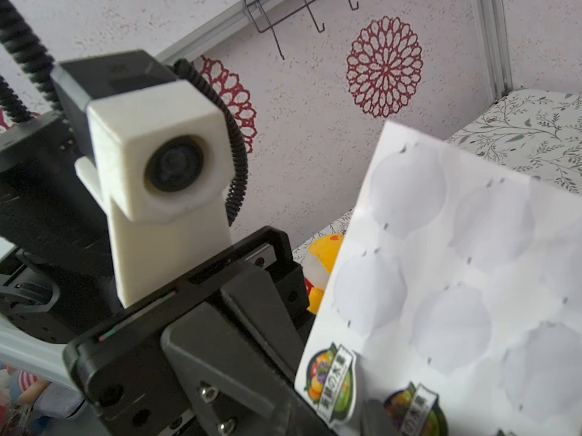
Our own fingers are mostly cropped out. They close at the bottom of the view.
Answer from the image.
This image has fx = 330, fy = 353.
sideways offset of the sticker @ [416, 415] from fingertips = Right: 0.023 meters.
